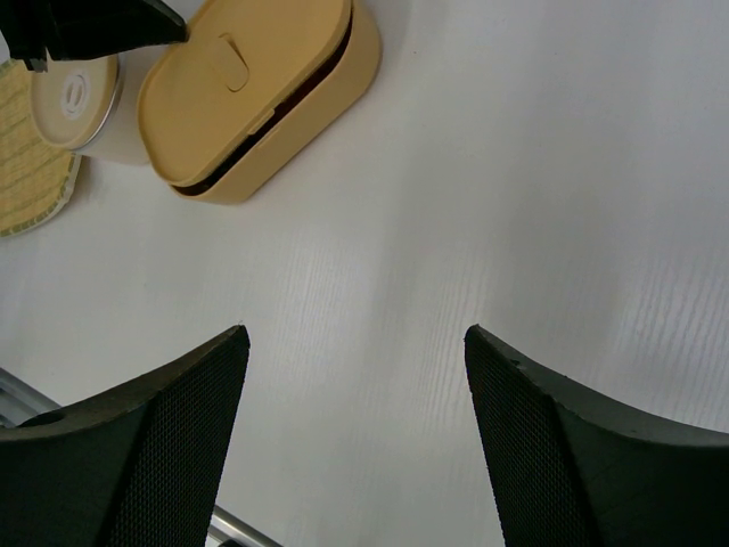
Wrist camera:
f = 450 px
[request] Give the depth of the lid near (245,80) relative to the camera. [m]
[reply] approximately 0.294 metres
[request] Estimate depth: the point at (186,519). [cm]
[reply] approximately 9.9 centimetres
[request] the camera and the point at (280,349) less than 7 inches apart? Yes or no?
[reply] no
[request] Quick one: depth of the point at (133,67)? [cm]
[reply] approximately 35.0 centimetres
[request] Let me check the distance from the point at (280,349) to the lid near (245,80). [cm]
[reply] approximately 19.0 centimetres
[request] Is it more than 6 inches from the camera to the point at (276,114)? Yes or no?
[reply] yes
